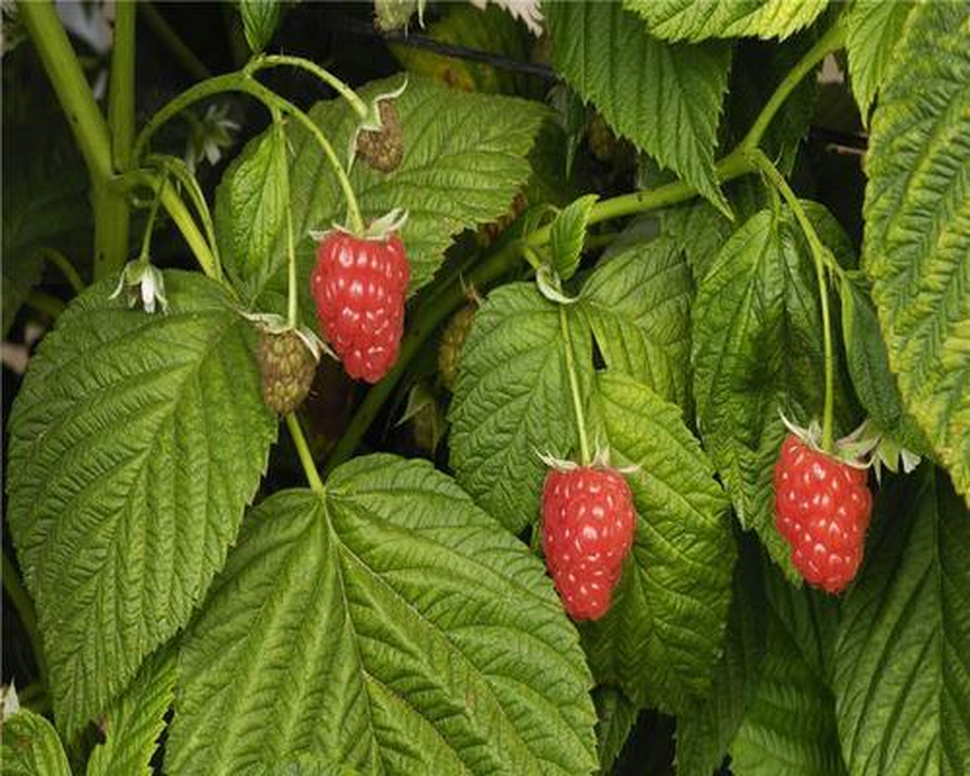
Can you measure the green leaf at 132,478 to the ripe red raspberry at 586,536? 78 mm
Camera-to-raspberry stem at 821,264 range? 462 mm
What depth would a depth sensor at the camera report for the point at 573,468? 464 mm
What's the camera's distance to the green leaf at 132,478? 473 mm
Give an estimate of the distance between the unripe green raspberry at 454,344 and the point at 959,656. 105 mm
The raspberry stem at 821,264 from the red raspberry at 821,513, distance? 41 mm
